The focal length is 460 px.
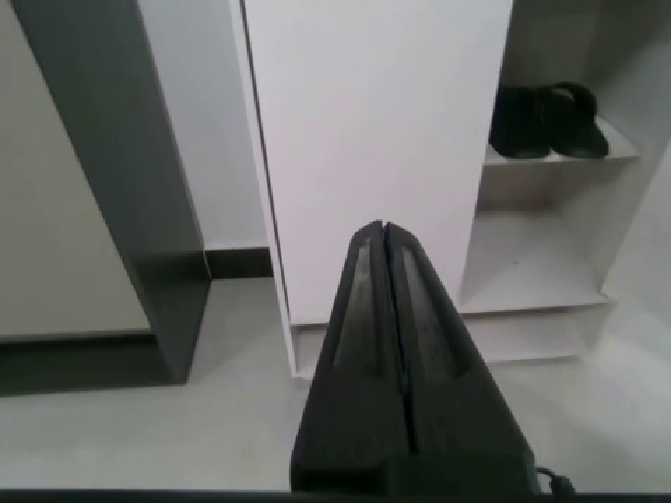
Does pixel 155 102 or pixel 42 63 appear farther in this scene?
pixel 155 102

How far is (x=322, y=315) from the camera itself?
613 mm

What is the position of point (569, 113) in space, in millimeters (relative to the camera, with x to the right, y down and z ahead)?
(312, -184, 603)

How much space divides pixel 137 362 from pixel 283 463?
0.265 meters

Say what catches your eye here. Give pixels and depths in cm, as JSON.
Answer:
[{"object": "closed door", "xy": [376, 126], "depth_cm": 45.8}]

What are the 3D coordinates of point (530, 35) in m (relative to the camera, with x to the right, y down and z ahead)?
(0.286, -0.317, 0.666)

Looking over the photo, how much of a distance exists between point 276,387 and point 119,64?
1.576 ft

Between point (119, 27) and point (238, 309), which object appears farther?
point (238, 309)

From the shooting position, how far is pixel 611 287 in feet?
2.038

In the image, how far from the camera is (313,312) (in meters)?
0.611

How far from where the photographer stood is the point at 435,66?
42.5 centimetres

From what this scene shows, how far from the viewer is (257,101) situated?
0.437 m

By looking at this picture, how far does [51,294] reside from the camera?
56.8cm

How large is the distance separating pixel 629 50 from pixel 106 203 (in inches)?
26.14

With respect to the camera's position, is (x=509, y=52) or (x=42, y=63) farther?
(x=509, y=52)

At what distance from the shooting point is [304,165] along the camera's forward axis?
47.9 centimetres

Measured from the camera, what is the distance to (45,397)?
68.7 centimetres

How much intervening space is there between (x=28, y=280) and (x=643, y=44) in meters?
0.797
